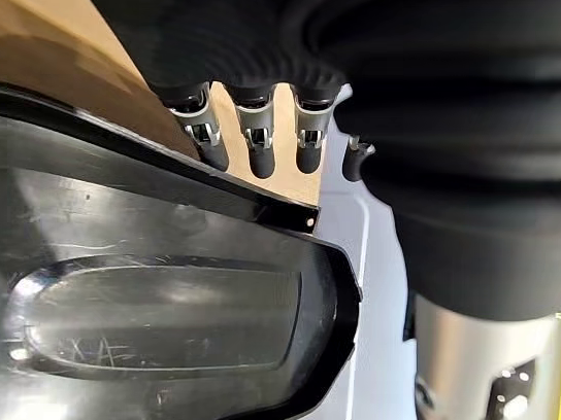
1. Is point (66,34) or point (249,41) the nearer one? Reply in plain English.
That's point (249,41).
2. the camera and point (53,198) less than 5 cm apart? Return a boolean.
false
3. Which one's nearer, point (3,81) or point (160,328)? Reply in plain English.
Point (3,81) is in front.
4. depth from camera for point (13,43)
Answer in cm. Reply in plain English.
12.5 cm or so.
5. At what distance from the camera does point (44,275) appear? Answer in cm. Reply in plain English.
Estimated at 12.1 cm.
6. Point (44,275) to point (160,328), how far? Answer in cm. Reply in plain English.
Estimated: 5.6 cm.
